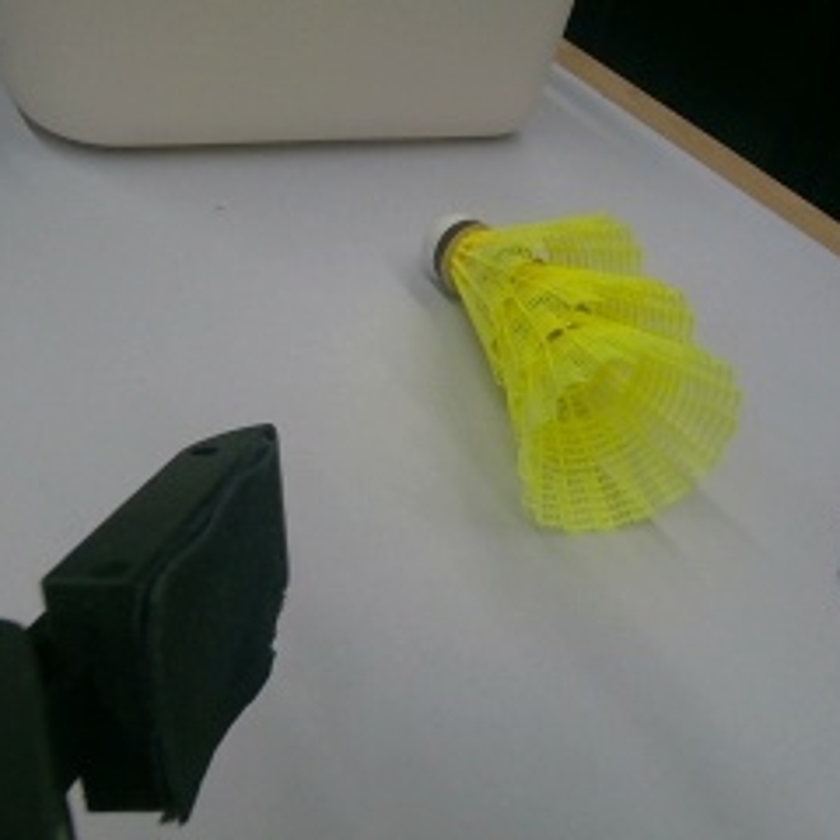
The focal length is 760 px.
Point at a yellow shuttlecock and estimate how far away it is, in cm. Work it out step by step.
Location: (621, 397)
Edges: (540, 220), (657, 509)
Size in pixels = √((657 - 540)² + (509 - 220)²) = 312 px
Physical size ≈ 10.0 cm
Depth = focal length · physical size / size in pixels = 760 · 10.0 / 312 = 24.4 cm
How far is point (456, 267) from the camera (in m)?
0.267
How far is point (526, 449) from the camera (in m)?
0.214
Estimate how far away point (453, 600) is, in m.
0.193
